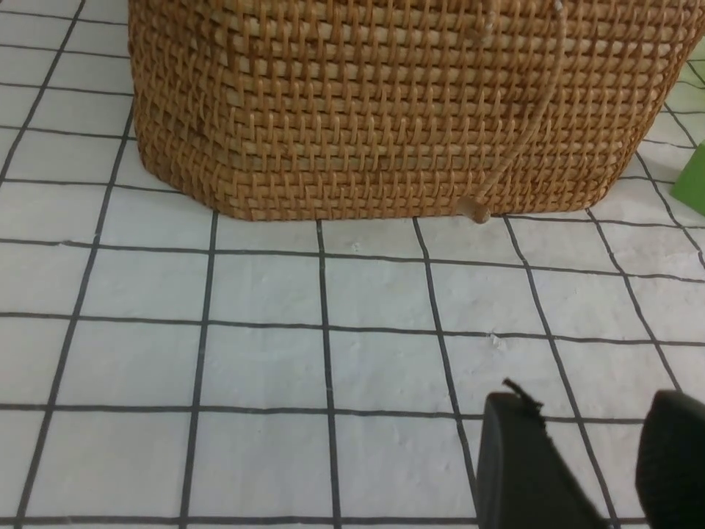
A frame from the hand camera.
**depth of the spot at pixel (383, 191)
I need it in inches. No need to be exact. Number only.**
12

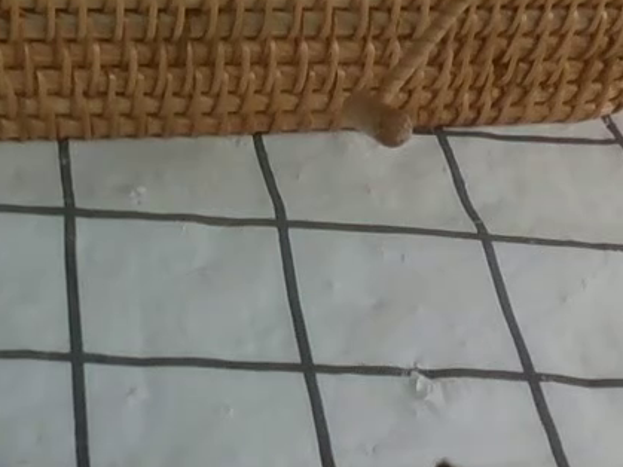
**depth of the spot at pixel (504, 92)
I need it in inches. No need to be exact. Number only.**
13

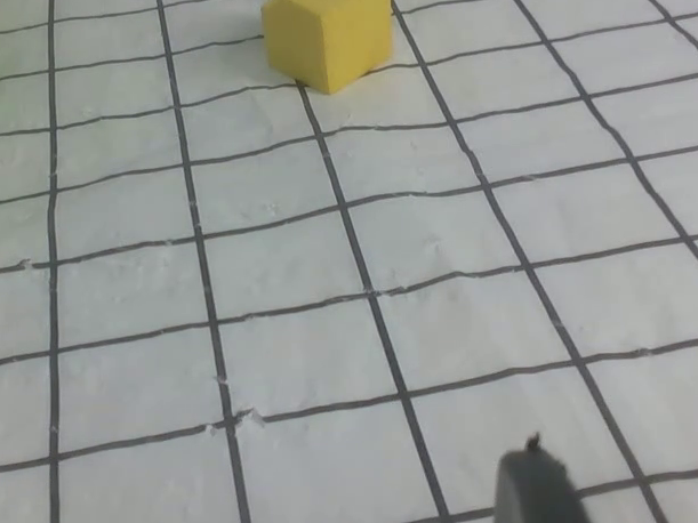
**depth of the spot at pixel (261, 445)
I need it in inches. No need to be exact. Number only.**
11

